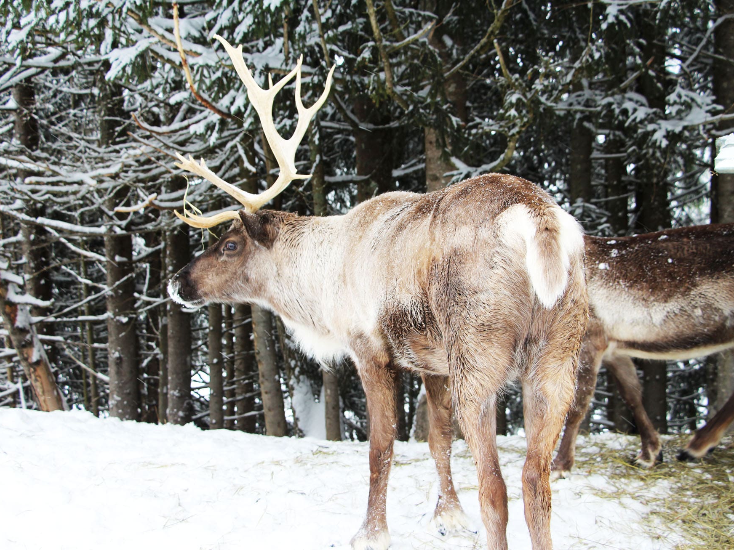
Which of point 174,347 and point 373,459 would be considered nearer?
point 373,459

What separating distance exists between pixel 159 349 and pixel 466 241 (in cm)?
1030

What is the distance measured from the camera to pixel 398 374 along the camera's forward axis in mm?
3906

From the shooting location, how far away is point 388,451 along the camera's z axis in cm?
377

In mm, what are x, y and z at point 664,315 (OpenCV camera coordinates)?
(2431, 334, 5101)

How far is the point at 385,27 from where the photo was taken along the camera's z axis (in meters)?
7.56

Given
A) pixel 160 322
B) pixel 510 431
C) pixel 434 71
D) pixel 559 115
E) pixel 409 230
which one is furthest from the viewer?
pixel 510 431

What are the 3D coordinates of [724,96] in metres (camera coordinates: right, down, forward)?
(4.39, -2.19, 7.67)

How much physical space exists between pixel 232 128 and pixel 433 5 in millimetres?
2869

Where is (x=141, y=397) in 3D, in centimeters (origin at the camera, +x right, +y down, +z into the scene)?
(-499, 271, 1383)

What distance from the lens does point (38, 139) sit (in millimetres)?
10377

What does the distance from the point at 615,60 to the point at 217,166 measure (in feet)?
16.5

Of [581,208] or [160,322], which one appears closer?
[581,208]

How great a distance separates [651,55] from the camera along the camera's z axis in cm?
839

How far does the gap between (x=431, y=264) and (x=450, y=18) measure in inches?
210

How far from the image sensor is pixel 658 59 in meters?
8.54

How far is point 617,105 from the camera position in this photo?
7632mm

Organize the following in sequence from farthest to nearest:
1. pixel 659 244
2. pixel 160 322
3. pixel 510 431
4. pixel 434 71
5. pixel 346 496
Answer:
pixel 510 431 > pixel 160 322 > pixel 434 71 > pixel 659 244 > pixel 346 496

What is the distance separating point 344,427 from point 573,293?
9105mm

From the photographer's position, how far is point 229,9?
6.33m

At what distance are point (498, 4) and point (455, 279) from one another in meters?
5.92

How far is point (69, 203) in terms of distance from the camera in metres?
8.51

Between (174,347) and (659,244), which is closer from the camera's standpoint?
(659,244)
